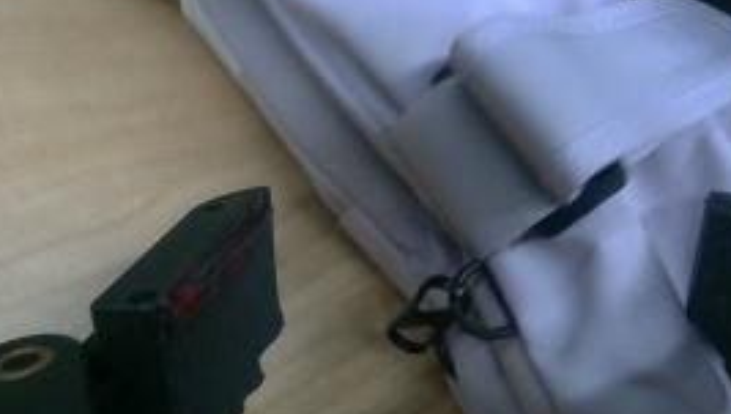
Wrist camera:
camera range to the surface at (546, 78) - 0.081 meters
front-most of the small black clip at (447, 313), the surface at (165, 278) - the surface at (165, 278)
depth reading for the surface at (532, 64) - 0.082 meters
